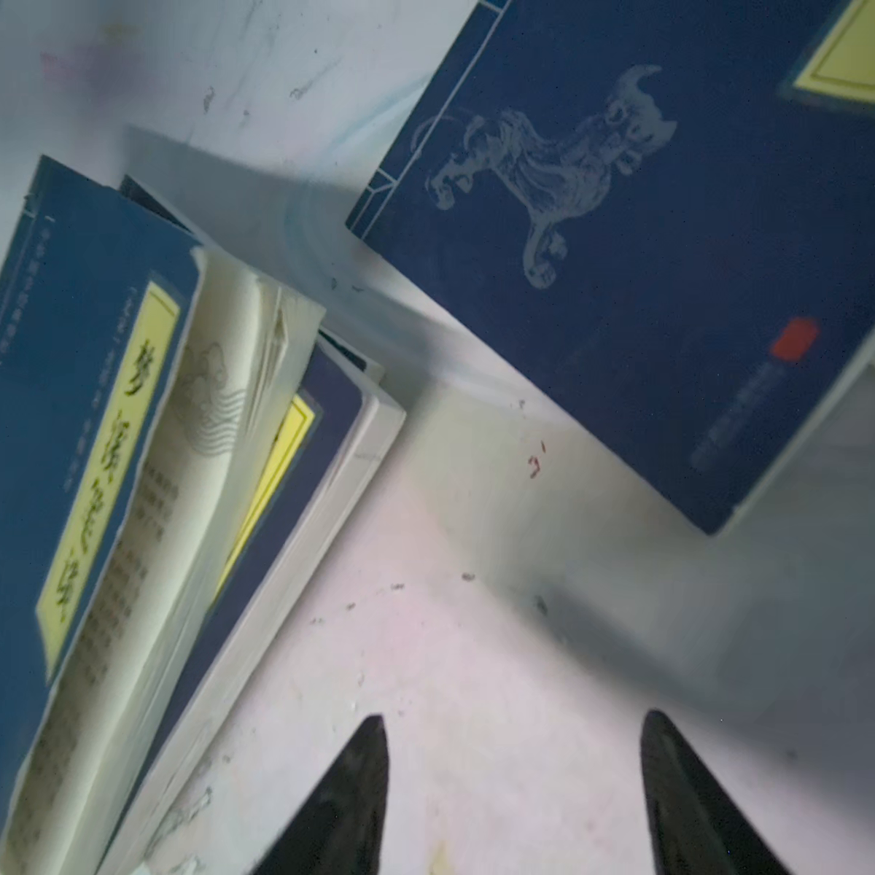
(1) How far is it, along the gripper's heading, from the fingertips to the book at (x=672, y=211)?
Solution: 0.064 meters
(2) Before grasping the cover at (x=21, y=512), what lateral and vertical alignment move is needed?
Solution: Left: 0.140 meters, then up: 0.007 meters
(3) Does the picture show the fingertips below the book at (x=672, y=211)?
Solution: Yes
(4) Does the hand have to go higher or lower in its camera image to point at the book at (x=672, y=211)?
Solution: Up
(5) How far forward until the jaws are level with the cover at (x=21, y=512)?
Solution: 0.057 meters
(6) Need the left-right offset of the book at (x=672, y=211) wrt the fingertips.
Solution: Right: 0.041 meters
